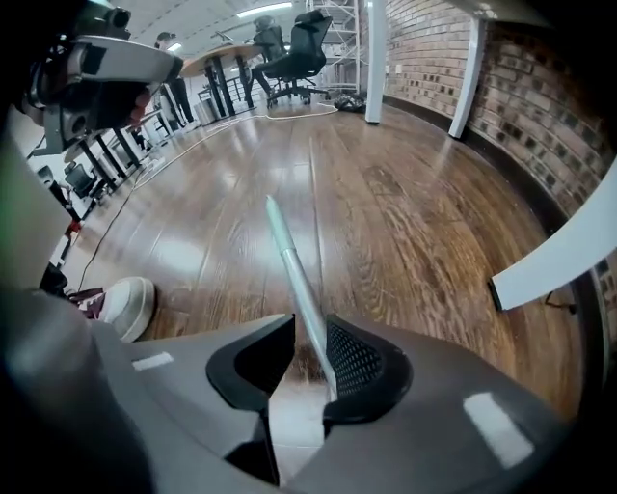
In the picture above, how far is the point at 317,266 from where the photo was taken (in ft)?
0.553

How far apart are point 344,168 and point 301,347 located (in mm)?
317

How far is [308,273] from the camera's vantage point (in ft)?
0.540

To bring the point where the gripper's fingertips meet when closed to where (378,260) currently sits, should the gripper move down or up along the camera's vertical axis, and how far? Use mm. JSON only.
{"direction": "up", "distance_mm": 32}

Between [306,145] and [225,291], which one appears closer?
[225,291]

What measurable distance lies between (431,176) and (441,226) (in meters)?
0.168

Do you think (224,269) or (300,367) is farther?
(224,269)

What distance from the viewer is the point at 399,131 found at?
0.447 metres

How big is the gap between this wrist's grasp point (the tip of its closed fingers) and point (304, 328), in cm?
4.9

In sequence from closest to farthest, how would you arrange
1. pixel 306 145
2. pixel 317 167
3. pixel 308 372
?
pixel 308 372 < pixel 317 167 < pixel 306 145

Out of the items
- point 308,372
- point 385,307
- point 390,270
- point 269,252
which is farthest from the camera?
point 269,252

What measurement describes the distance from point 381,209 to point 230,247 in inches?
9.16

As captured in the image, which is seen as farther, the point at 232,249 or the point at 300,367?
the point at 232,249

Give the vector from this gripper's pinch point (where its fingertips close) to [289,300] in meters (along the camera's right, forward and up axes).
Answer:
(-0.015, 0.043, -0.009)

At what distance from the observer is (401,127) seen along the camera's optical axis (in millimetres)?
488

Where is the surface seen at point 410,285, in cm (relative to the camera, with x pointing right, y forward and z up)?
(11.5, 14.4, -4.8)

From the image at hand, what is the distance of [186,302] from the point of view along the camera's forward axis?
0.150m

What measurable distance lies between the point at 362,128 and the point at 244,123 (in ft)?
2.459

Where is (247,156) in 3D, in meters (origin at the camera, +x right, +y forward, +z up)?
(-0.184, 0.371, 0.253)

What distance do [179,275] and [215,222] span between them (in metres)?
0.105

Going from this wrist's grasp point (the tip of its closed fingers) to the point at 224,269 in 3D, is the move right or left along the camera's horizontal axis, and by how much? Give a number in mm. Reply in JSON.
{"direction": "left", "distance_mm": 107}

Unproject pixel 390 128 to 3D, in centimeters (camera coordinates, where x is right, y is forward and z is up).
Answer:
(33.7, 46.6, 47.6)

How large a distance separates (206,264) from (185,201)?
22.5 centimetres

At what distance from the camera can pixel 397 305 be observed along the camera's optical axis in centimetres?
13.4

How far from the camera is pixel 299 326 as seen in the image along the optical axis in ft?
0.462

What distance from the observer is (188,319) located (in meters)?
0.138

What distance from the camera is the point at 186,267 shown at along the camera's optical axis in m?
0.179
